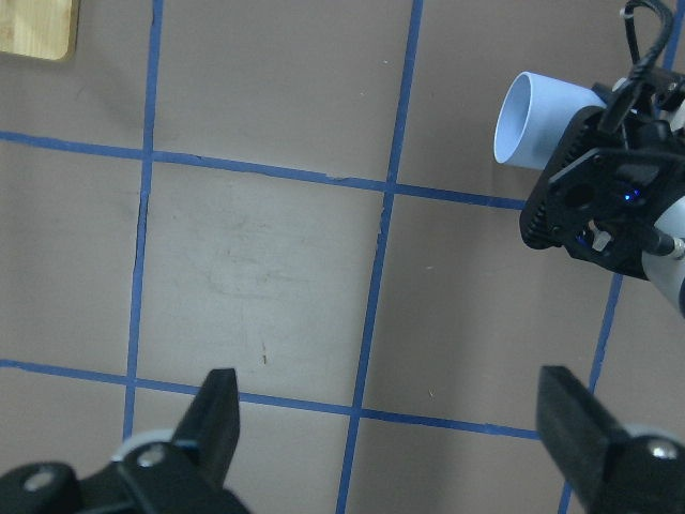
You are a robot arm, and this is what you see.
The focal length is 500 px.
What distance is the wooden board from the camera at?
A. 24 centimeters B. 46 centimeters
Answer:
B
